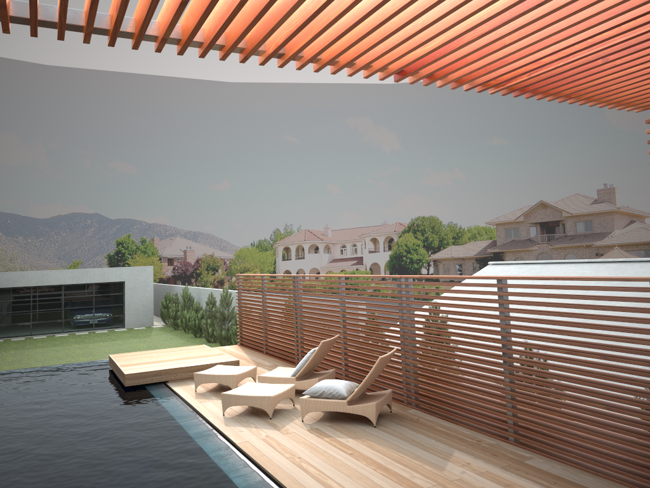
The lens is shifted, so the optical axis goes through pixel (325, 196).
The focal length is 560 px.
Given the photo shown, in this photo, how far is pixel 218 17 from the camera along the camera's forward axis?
2.61 meters

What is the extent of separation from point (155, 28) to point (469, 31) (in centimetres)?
154

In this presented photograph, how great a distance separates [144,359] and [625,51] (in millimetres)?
10098

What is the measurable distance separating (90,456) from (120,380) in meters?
3.98

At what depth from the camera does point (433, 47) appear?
117 inches

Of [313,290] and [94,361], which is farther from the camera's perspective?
[94,361]

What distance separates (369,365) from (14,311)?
2080 cm

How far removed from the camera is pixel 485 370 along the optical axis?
6213 millimetres

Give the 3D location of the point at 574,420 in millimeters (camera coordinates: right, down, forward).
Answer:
(2298, 2065, 5175)

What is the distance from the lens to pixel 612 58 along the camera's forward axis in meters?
3.27

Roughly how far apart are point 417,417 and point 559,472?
7.14 feet

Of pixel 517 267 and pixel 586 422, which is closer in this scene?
pixel 586 422

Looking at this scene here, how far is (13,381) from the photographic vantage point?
10517 mm

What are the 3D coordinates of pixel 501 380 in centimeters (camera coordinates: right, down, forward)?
(190, 198, 603)

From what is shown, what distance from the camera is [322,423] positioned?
22.7 ft

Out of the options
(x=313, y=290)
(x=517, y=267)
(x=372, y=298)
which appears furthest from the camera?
(x=517, y=267)

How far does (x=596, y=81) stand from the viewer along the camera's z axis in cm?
374

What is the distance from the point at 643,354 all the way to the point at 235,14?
423 centimetres

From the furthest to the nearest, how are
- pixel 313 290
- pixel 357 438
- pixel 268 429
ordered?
pixel 313 290 > pixel 268 429 > pixel 357 438

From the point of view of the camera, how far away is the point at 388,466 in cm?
539

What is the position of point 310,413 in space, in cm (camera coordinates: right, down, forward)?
(-19, 285, 740)

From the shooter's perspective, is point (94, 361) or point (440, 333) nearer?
point (440, 333)

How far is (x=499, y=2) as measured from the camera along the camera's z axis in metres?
2.54
